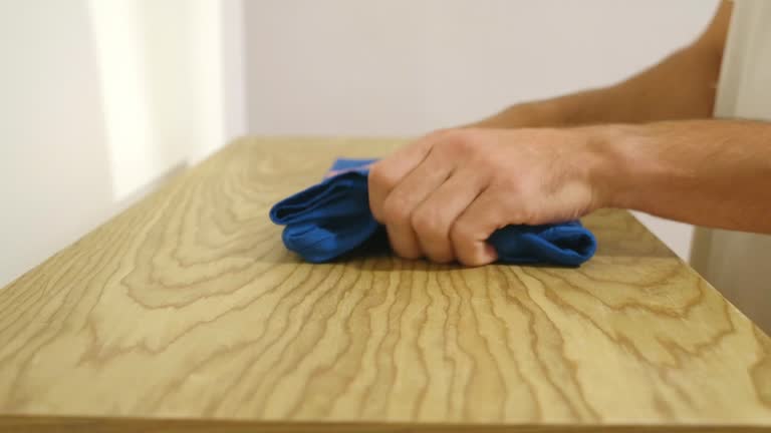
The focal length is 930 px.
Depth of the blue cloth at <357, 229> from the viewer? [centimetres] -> 52.8 centimetres
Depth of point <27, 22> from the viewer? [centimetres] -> 56.9 centimetres
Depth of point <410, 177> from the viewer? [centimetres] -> 51.0 centimetres
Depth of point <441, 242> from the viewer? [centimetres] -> 50.2 centimetres
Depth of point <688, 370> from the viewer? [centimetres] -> 38.9 centimetres
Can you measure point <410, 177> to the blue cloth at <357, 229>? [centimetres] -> 4.5 centimetres
